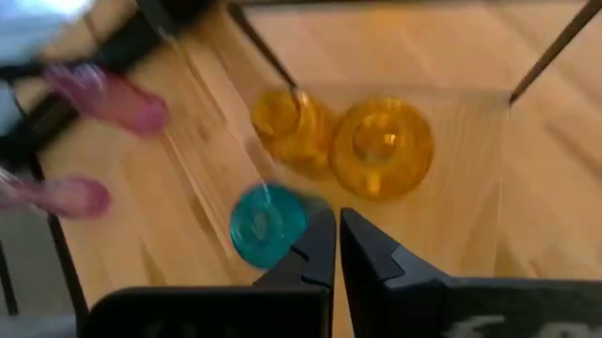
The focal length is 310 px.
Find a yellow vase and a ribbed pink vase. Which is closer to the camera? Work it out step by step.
Yellow vase: pixel (383, 149), depth: about 18.8 cm
Ribbed pink vase: pixel (107, 99), depth: about 35.9 cm
Compare the depths: 18.8 < 35.9
Closer to the camera: yellow vase
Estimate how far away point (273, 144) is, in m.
0.21
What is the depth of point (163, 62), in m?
0.45
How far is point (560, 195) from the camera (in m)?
0.28
